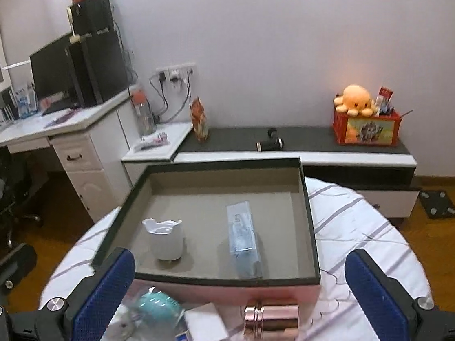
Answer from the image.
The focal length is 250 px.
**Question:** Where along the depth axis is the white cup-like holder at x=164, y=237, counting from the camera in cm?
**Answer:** 30.9

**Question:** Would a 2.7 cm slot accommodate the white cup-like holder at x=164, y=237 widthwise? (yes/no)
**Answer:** No

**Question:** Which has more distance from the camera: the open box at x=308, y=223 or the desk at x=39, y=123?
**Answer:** desk

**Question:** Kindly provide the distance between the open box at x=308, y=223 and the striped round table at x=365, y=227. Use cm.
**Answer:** 10.7

